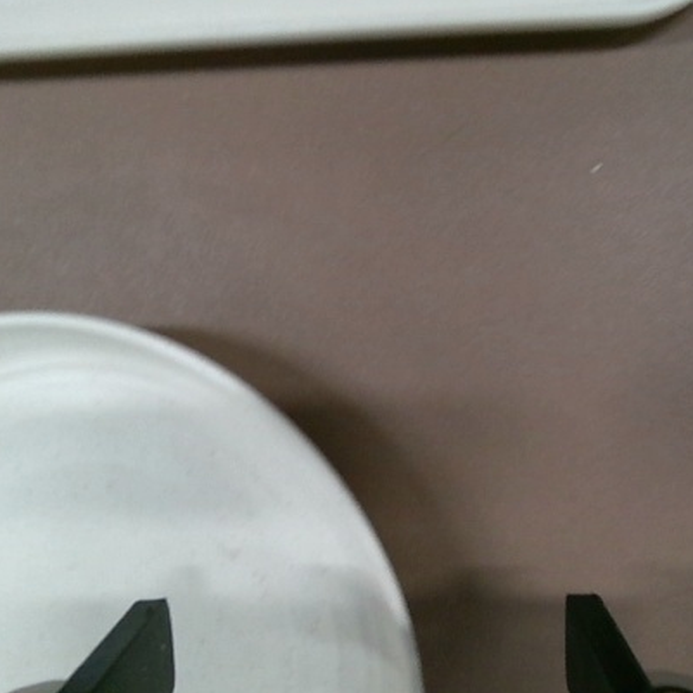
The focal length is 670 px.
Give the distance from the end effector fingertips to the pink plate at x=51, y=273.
Not in the image
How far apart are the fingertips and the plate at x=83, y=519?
About 9 cm
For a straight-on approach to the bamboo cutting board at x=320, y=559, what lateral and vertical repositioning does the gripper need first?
Not found
